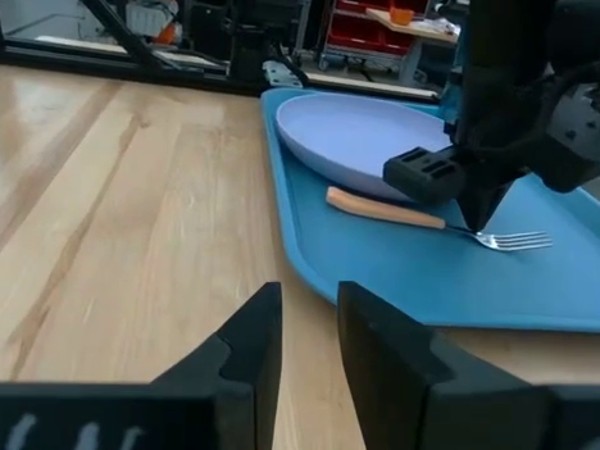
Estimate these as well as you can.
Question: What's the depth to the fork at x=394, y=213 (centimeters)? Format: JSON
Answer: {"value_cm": 37.0}

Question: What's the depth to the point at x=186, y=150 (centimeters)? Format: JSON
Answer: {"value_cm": 41.6}

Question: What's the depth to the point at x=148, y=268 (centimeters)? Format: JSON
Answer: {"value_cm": 26.7}

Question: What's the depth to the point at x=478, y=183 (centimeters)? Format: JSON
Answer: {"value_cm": 33.3}

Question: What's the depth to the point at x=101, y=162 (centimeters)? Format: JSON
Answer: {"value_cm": 36.4}

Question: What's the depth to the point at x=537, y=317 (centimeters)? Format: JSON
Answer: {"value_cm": 28.1}

